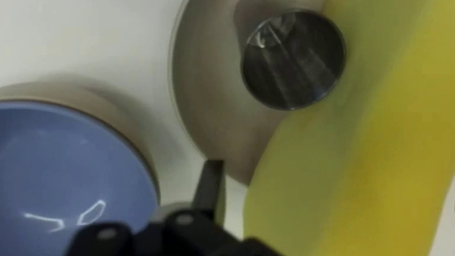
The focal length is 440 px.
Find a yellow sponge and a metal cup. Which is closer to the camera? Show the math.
Yellow sponge: at (397, 120), depth: about 21.1 cm
Metal cup: at (293, 62), depth: about 26.2 cm
Depths: 21.1 < 26.2
Closer: yellow sponge
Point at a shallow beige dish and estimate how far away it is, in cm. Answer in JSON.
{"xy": [201, 66], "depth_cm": 31.5}
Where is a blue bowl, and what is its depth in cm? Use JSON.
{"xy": [17, 198], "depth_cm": 32.1}
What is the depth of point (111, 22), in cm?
30.3
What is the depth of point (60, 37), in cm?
30.2
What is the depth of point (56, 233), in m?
0.34
